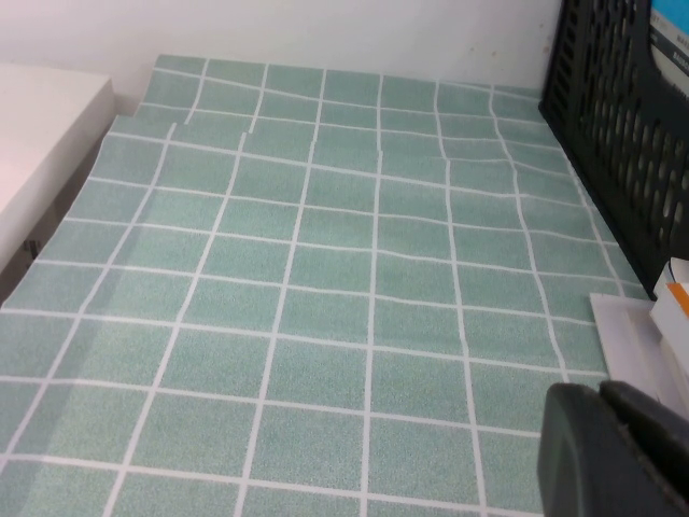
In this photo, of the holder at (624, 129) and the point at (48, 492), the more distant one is the holder at (624, 129).
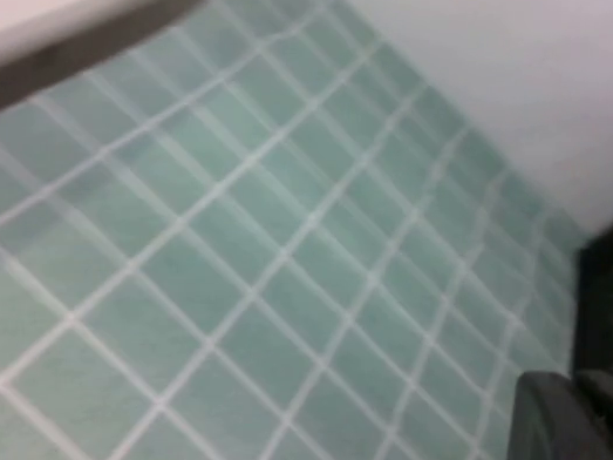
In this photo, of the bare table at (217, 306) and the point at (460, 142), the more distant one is the point at (460, 142).
